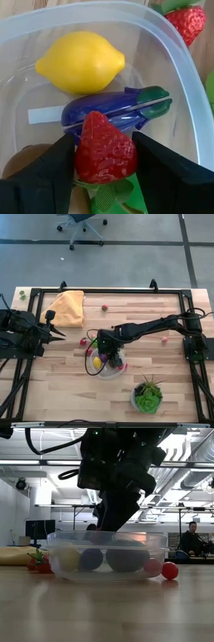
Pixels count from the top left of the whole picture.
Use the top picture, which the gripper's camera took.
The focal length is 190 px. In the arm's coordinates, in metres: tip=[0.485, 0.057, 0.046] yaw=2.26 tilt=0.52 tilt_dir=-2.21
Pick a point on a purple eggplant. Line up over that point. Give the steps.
Purple eggplant: pixel (116, 108)
Where the gripper would land: (105, 140)
Offset right in the picture ≈ 0.007 m
Offset up in the picture ≈ 0.019 m
Picture right, in the arm's axes = (cos(yaw), sin(yaw)) = (cos(2.26), sin(2.26)) = (-0.636, 0.772)
Picture up, in the arm's axes = (-sin(yaw), cos(yaw)) = (-0.772, -0.636)
Move = offset right × picture right + offset up × picture up = 0.007 × (-0.636, 0.772) + 0.019 × (-0.772, -0.636) = (-0.019, -0.007) m
New position = tip + move = (0.485, 0.057) + (-0.019, -0.007) = (0.466, 0.050) m
Length of the move = √((-0.019)² + (-0.007)²) = 0.02025 m
Lined up already (within 0.02 m)? 0.02025 ≥ 0.02, so no
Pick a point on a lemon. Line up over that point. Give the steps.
Lemon: pixel (80, 62)
Where the gripper would land: (105, 140)
Offset right in the picture ≈ -0.015 m
Offset up in the picture ≈ 0.048 m
Picture right, in the arm's axes = (cos(yaw), sin(yaw)) = (cos(2.26), sin(2.26)) = (-0.636, 0.772)
Picture up, in the arm's axes = (-sin(yaw), cos(yaw)) = (-0.772, -0.636)
Move = offset right × picture right + offset up × picture up = -0.015 × (-0.636, 0.772) + 0.048 × (-0.772, -0.636) = (-0.028, -0.042) m
New position = tip + move = (0.485, 0.057) + (-0.028, -0.042) = (0.457, 0.015) m
Length of the move = √((-0.028)² + (-0.042)²) = 0.050 m
Lined up already (within 0.02 m)? 0.050 ≥ 0.02, so no
